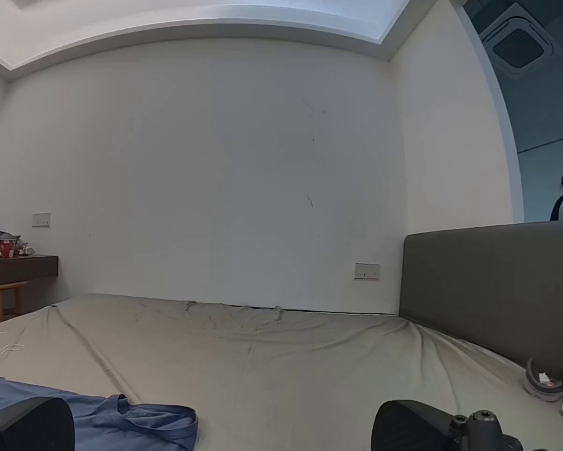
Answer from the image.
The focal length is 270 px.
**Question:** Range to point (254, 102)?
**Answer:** 1.61m.

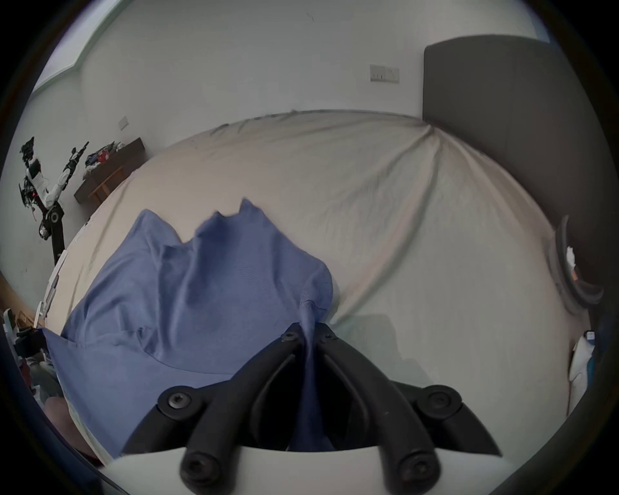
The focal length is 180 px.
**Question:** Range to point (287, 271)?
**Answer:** 0.18m.

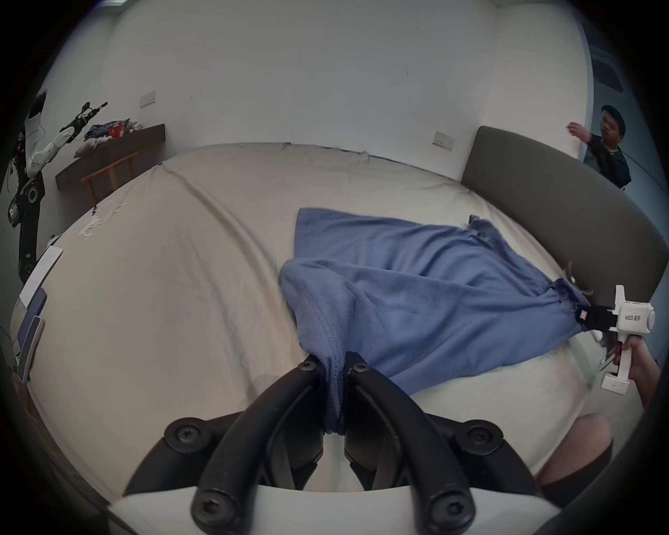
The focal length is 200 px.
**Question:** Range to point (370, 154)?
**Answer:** 1.14m.

